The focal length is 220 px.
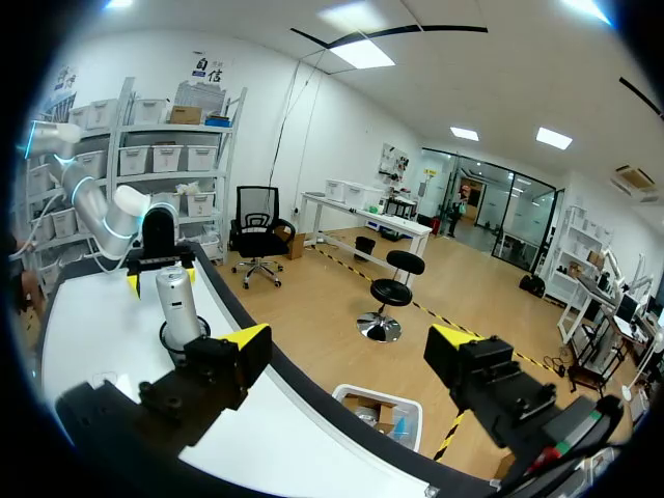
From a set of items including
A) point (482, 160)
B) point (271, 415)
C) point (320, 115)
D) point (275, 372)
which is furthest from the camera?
point (482, 160)

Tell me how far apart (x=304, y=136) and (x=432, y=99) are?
2263 mm

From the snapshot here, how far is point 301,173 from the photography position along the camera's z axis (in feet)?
9.750

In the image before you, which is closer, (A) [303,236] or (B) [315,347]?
(B) [315,347]

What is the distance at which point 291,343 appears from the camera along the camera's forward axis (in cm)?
137.5

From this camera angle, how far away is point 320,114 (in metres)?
2.794

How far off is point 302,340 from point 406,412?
2.875ft

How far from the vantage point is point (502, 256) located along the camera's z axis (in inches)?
188.28

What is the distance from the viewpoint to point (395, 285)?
5.287 ft

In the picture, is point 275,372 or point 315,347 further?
point 315,347

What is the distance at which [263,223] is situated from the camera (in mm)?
2041

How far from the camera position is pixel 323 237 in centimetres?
314.9

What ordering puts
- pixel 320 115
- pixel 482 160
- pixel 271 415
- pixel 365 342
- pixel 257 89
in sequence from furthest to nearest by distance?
1. pixel 482 160
2. pixel 320 115
3. pixel 257 89
4. pixel 365 342
5. pixel 271 415

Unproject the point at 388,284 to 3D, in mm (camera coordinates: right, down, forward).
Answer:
(329, 268, 1617)

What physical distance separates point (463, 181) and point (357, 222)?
336.9 centimetres

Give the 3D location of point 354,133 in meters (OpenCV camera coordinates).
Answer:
(0.163, -2.040, 3.466)

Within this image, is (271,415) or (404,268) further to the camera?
(404,268)

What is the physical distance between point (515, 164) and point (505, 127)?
7.215 ft

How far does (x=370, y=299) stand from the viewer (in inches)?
83.64

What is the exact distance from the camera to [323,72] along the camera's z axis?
2482mm

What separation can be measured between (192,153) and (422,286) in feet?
9.487

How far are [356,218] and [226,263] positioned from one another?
9.239 ft

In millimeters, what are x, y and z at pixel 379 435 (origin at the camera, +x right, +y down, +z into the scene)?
(53, 289, 245)
